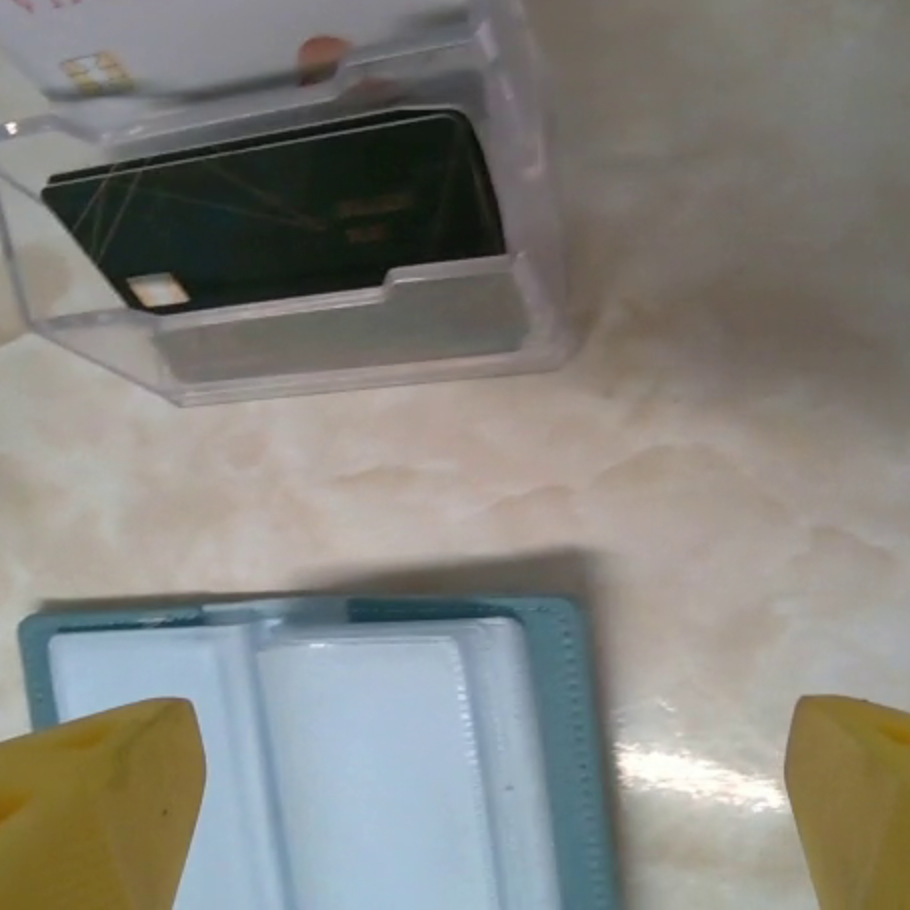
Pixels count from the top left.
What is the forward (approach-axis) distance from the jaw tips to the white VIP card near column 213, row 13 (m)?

About 0.09 m.

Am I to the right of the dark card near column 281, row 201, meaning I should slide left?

Yes.

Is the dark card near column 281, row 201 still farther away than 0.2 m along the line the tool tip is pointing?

No.

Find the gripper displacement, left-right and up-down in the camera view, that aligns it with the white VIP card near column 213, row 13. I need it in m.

0.05 m left and 0.08 m up.

